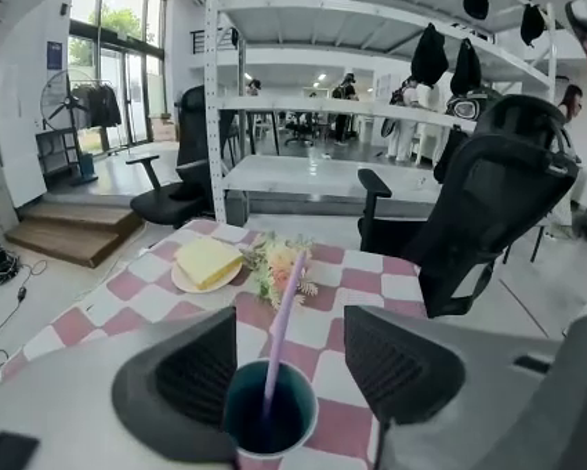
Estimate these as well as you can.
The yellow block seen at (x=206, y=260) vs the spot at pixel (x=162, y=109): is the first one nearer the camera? Yes.
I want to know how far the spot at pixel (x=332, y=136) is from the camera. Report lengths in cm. 455
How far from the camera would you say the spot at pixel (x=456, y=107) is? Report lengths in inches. 38
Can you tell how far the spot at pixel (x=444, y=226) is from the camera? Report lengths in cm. 48
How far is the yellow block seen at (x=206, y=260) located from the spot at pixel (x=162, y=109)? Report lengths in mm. 6229
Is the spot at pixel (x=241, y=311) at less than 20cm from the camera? No.
